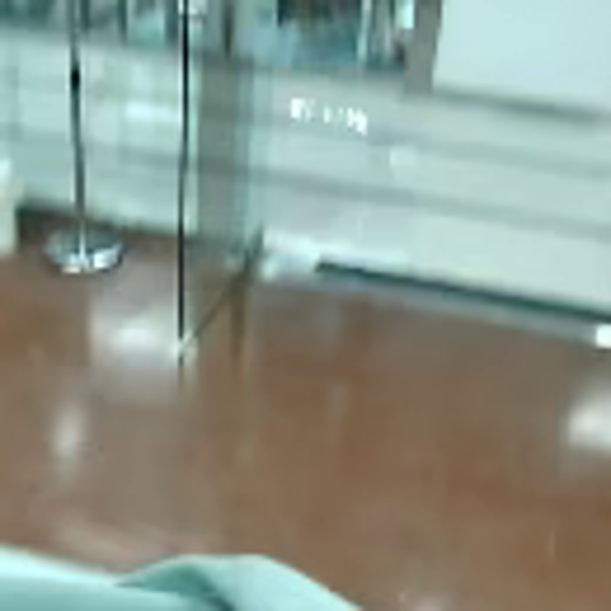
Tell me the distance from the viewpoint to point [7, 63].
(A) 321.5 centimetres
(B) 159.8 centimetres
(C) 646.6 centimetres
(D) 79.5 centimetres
(A)
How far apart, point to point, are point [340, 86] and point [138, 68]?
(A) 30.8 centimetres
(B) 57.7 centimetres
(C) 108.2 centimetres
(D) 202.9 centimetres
(B)
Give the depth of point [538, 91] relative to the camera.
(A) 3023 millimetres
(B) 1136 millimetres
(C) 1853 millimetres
(A)
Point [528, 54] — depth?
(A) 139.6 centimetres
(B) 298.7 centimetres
(B)
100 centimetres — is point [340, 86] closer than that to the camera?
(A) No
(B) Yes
(A)
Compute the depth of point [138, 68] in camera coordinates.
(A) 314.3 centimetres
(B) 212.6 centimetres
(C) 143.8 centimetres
(A)
